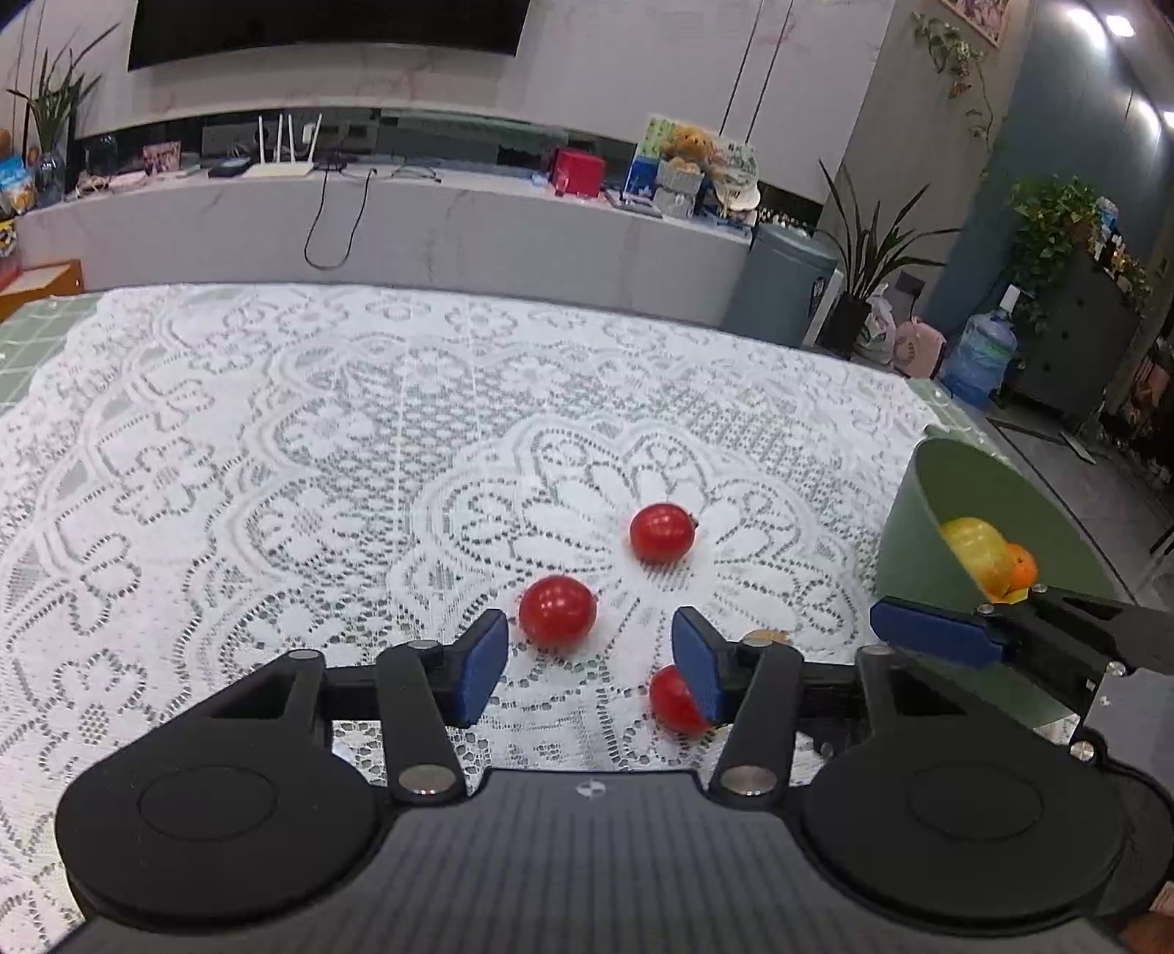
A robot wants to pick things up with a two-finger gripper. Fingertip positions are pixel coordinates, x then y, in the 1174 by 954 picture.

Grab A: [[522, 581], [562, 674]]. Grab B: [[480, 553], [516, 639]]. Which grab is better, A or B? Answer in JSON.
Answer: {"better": "A", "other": "finger_hits_object"}

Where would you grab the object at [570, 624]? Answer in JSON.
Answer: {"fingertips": [[494, 602], [613, 641]]}

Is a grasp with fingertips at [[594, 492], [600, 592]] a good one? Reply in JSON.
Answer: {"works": false, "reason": "misses"}

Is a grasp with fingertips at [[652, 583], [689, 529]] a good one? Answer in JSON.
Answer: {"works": true}

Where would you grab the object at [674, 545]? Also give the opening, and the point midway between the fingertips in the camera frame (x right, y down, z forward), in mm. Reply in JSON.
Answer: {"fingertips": [[598, 536], [713, 556]], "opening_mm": 61, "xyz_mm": [34, 28, 271]}

